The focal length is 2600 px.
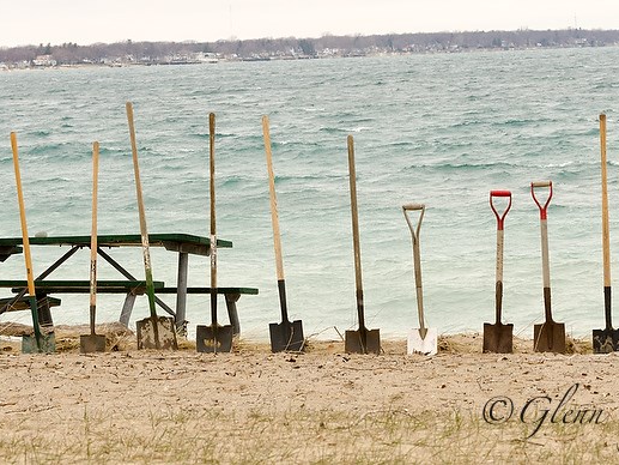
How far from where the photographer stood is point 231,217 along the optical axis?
44.5 meters

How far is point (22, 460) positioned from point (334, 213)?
32.5 meters

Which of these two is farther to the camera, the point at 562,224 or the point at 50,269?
the point at 562,224

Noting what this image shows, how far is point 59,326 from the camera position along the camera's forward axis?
20.4 meters

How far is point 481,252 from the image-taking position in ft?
113

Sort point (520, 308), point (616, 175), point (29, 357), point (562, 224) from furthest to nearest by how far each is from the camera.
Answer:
point (616, 175) > point (562, 224) > point (520, 308) > point (29, 357)

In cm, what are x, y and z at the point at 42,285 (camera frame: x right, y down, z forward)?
(-197, 39, 1909)

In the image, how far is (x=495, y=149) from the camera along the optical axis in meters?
64.6

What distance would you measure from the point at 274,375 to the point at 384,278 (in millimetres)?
16584

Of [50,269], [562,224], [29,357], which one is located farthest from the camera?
[562,224]

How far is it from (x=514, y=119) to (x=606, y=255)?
6350 cm

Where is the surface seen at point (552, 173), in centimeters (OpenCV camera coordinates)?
(491, -120, 5253)

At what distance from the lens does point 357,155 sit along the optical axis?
216 feet

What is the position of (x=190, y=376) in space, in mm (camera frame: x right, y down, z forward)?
(-670, 815, 14665)

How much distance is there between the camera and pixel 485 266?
32.4 meters

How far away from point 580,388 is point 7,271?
2021cm

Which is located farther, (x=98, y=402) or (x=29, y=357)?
(x=29, y=357)

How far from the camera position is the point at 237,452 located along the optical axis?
36.4 feet

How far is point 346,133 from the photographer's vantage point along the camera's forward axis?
248ft

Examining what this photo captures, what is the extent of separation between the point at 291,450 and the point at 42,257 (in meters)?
24.0

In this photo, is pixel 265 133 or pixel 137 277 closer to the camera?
pixel 265 133

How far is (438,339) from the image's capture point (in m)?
18.7

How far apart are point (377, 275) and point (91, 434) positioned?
785 inches
